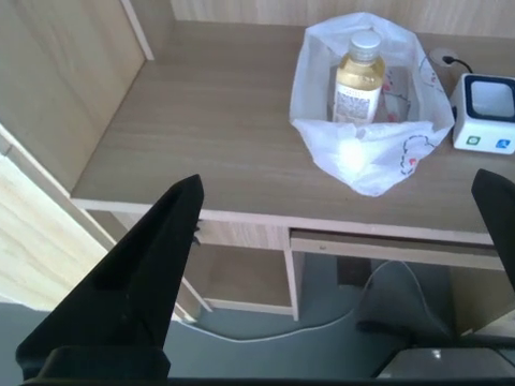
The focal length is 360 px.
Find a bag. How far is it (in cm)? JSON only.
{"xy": [369, 154], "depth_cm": 45.8}
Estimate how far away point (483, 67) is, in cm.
70.1
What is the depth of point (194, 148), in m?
0.57
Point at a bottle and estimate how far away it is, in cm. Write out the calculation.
Position in the image: (362, 65)
Opposite edges: (337, 74), (382, 79)
Size in the image = √((382 − 337)² + (79 − 74)²) = 45 px
True size ≈ 5.9 cm
Distance from the camera = focal length × true size ÷ size in the image = 360 × 5.9 ÷ 45 = 47.2 cm
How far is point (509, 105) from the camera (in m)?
0.55
